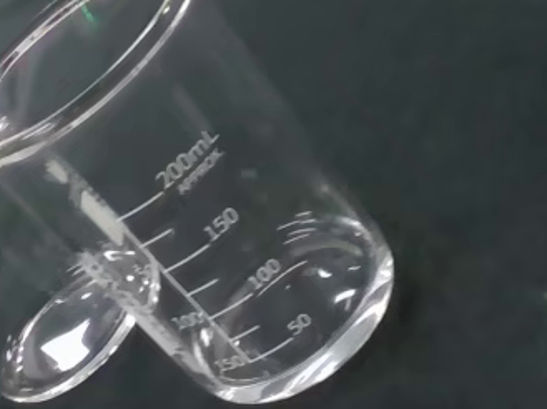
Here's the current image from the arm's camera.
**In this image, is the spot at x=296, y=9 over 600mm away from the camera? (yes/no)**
no

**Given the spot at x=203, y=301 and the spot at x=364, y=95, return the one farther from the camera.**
the spot at x=364, y=95

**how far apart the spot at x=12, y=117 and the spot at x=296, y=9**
179mm

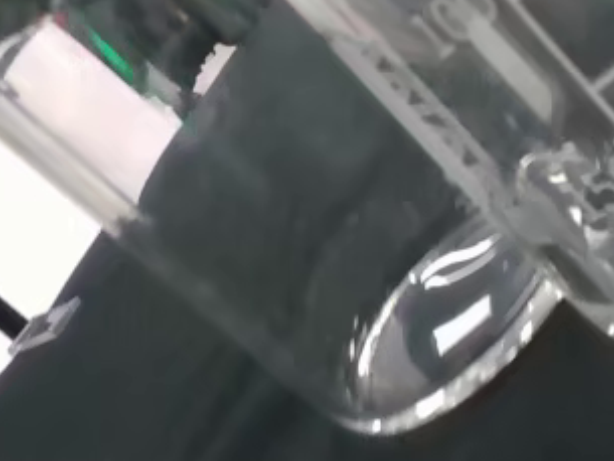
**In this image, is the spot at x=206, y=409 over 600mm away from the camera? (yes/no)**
no

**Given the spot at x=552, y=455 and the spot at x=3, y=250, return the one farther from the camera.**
the spot at x=3, y=250

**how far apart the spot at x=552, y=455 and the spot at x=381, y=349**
64mm

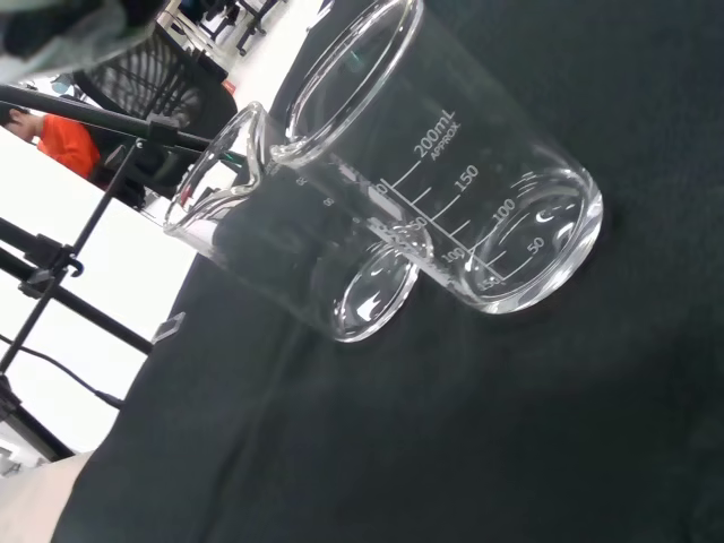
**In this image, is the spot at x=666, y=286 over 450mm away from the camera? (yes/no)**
no

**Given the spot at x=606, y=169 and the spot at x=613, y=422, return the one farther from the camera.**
the spot at x=606, y=169

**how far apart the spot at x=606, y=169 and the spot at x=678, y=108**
30mm

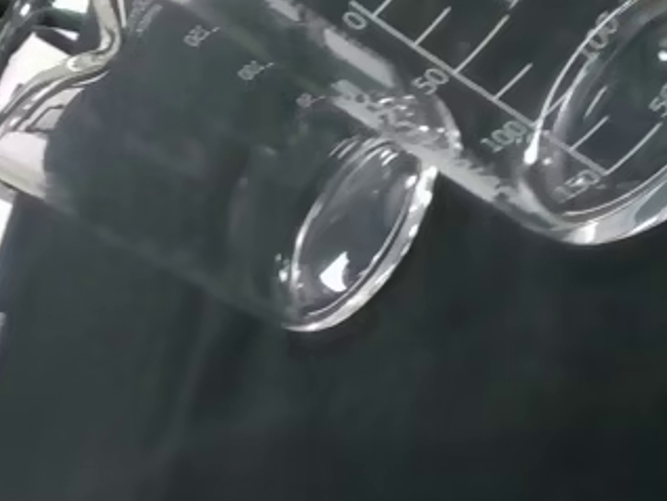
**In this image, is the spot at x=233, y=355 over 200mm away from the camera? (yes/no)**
yes

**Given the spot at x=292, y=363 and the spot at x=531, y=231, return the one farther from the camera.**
the spot at x=292, y=363

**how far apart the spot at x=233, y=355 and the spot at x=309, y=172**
54mm

